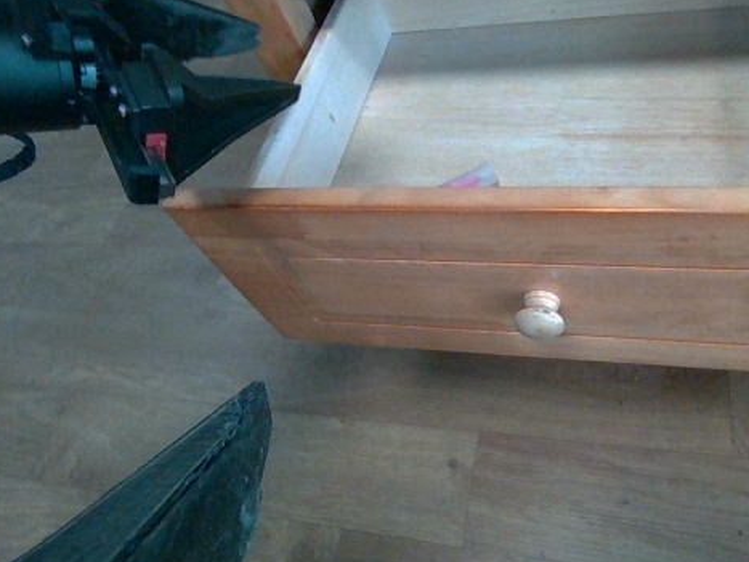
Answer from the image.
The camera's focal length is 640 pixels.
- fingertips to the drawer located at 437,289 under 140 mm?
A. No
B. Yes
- A. No
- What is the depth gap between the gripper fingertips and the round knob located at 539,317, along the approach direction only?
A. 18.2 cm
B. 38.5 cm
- A. 18.2 cm
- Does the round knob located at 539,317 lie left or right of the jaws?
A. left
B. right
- B. right
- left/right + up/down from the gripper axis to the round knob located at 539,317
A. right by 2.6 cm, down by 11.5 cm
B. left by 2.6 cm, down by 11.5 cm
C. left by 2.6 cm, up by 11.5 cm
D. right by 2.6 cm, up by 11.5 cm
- A. right by 2.6 cm, down by 11.5 cm
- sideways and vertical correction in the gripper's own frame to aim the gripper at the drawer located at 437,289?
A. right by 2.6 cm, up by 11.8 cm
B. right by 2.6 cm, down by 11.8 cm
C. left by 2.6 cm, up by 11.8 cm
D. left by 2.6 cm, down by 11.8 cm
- D. left by 2.6 cm, down by 11.8 cm
